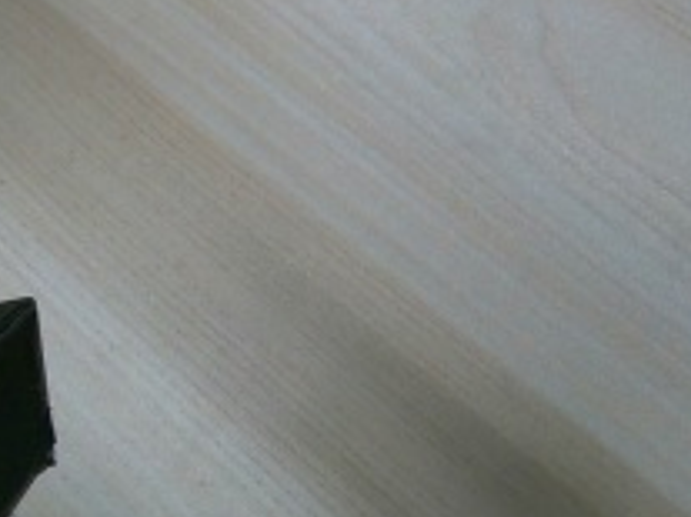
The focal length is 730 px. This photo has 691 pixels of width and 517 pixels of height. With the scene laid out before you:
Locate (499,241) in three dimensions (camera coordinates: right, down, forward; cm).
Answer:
(3.1, -0.3, 14.9)

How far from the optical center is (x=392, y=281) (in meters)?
0.151

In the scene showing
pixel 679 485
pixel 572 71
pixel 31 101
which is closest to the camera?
pixel 679 485

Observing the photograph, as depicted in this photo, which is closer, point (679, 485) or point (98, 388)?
point (679, 485)

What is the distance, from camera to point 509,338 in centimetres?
14.4

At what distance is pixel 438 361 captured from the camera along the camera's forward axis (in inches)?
5.73

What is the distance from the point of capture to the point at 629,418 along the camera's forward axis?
13.7 centimetres

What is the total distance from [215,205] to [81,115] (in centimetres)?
4.2

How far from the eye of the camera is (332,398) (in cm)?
14.7

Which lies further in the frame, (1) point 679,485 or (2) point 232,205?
(2) point 232,205

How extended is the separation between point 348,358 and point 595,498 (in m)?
0.054

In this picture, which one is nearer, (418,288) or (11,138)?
(418,288)

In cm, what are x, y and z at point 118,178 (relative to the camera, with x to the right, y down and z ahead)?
(-5.2, -1.8, 16.7)

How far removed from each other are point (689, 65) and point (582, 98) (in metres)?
0.022

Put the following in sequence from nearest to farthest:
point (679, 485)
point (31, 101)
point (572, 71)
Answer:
point (679, 485) < point (572, 71) < point (31, 101)

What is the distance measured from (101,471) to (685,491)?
11.6cm

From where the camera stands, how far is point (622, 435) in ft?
0.449

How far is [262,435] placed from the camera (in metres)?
0.148

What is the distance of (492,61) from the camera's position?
0.519ft

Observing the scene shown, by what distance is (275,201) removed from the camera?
0.159m

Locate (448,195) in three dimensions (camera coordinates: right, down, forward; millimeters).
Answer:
(22, -13, 153)

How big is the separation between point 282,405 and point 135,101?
80 mm

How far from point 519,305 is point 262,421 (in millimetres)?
57
